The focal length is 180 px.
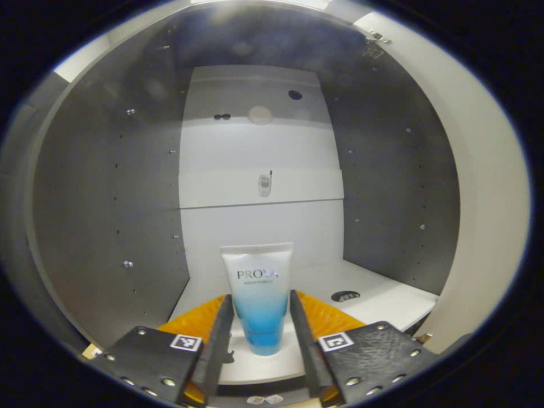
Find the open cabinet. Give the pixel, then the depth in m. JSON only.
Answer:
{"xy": [385, 297], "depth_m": 0.077}

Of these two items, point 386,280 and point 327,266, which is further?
point 327,266

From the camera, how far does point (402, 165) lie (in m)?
0.091

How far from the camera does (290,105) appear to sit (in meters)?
0.151

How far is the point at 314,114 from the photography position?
157mm

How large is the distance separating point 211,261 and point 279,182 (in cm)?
8.8

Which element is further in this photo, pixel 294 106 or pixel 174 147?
pixel 294 106

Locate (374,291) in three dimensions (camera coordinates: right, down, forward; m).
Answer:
(0.065, 0.061, 0.088)

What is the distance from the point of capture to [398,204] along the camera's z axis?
0.324 ft

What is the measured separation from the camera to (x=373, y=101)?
100 mm

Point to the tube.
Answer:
[259, 297]

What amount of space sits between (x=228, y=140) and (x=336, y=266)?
151 millimetres

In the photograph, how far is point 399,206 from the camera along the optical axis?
98 millimetres

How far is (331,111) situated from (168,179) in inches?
6.48

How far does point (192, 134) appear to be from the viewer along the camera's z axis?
0.127m

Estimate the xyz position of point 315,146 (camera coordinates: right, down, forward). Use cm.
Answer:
(4.0, -5.9, 15.4)

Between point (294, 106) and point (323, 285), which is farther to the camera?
point (294, 106)

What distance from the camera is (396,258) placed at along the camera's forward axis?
97 mm

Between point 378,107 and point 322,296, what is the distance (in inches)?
5.94
